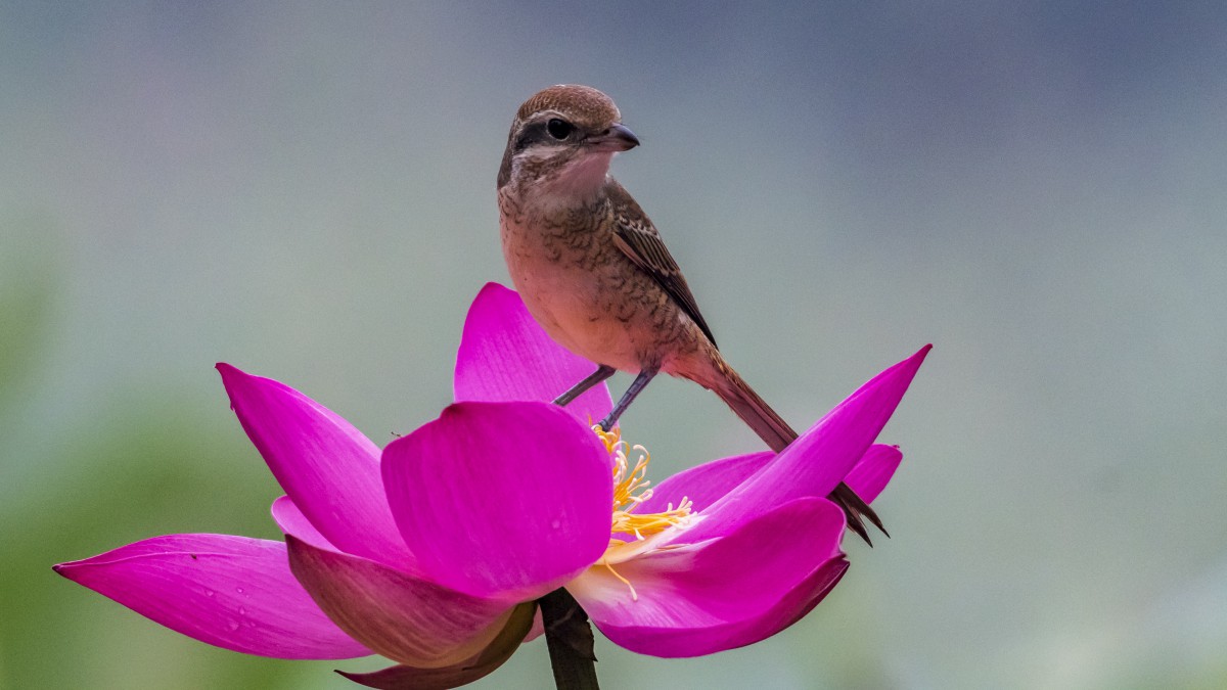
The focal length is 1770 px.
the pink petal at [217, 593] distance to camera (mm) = 462
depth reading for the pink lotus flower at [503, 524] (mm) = 433
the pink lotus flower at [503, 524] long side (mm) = 217
